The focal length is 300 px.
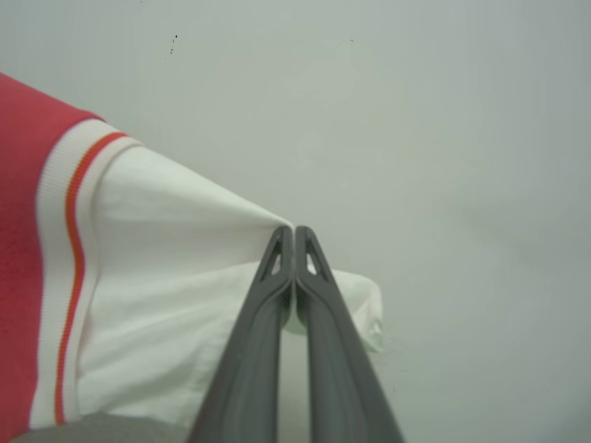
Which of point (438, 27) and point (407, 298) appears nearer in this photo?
point (438, 27)

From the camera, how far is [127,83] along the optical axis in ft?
1.789

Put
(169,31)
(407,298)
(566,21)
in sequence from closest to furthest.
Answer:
(566,21) → (169,31) → (407,298)

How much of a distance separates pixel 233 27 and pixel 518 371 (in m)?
0.910

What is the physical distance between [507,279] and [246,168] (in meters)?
0.561

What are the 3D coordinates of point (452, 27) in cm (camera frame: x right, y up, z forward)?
(26.5, 32.8, 49.6)

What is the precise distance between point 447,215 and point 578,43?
32.0 centimetres

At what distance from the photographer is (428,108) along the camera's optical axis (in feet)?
1.739

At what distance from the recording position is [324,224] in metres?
0.587

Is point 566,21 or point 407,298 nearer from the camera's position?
point 566,21

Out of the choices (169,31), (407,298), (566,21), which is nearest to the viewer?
(566,21)

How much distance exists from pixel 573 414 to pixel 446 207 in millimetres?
619

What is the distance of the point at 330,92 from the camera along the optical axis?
20.93 inches

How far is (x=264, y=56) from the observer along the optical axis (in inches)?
20.58

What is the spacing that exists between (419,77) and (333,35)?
0.546ft

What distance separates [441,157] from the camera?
1.798 ft

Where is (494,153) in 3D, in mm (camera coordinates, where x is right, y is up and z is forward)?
(362, 124, 544)

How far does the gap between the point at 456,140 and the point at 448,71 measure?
0.119 meters

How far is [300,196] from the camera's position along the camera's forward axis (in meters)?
0.578

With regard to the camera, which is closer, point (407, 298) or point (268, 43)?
point (268, 43)

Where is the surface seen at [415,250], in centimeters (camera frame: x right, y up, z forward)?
(23.6, -5.6, 59.2)

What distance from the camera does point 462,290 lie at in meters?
0.608

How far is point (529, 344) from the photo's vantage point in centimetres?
63.2
